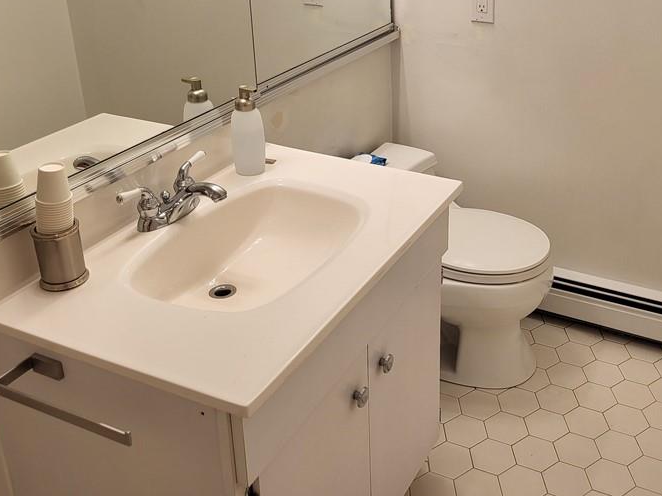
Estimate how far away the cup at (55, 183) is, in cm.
126.0
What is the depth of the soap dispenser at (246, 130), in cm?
167.3
